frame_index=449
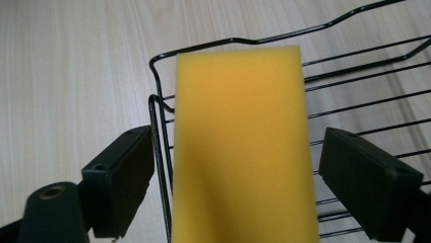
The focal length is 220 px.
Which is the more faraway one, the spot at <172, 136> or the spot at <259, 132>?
The spot at <172, 136>.
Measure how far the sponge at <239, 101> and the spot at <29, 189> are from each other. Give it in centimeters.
Approx. 20.5 cm.
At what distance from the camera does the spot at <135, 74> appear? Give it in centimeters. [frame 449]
Approx. 20.5 cm.
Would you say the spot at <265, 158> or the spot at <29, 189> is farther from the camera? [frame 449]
The spot at <29, 189>.
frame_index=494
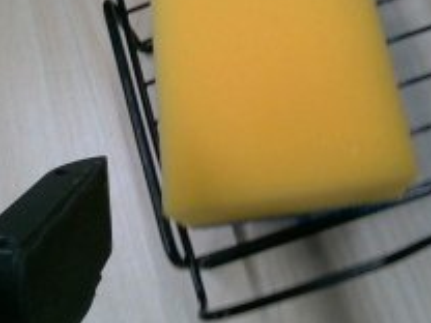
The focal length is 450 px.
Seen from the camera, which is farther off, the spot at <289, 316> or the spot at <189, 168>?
The spot at <289, 316>.
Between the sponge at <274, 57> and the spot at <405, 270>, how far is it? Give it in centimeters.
Approx. 9.9 cm.
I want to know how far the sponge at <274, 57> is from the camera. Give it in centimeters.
Approx. 13.4 cm.
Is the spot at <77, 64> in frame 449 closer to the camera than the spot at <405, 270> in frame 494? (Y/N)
N.
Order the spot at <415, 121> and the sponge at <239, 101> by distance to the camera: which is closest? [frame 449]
The sponge at <239, 101>.
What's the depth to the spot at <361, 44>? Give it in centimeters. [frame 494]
Approx. 13.2 cm.
